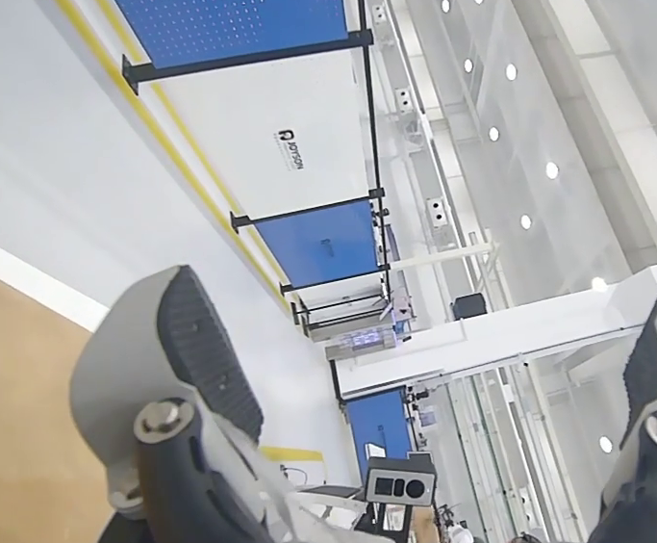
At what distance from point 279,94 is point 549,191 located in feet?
17.430

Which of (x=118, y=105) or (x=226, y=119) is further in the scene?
(x=226, y=119)

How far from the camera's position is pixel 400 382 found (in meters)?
5.772

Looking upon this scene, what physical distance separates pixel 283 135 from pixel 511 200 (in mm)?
5603

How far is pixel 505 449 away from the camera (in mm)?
6995

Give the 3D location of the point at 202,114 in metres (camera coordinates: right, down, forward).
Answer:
(-0.668, -0.847, 2.647)

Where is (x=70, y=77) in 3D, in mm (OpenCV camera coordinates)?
(-940, -712, 1877)

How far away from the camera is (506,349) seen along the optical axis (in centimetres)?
547.8

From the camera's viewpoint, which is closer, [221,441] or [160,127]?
[221,441]

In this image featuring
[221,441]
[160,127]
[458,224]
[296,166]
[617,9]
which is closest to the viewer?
[221,441]

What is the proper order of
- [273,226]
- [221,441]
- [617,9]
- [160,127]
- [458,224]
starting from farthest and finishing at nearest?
[458,224] > [617,9] > [273,226] > [160,127] > [221,441]

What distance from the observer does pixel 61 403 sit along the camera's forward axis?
0.220 m

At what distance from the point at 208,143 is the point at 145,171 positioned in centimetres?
62.1

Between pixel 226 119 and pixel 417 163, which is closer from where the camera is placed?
pixel 226 119

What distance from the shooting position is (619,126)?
513.3 cm

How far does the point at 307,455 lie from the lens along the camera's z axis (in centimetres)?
415.3

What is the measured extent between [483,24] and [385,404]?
21.367ft

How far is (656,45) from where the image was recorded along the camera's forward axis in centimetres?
490.5

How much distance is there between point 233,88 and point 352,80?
24.02 inches

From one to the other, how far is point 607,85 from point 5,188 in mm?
6293

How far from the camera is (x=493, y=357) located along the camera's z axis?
5.495 meters

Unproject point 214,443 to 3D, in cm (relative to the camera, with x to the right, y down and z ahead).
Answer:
(-2.0, 3.0, 8.4)

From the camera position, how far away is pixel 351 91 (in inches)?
99.89
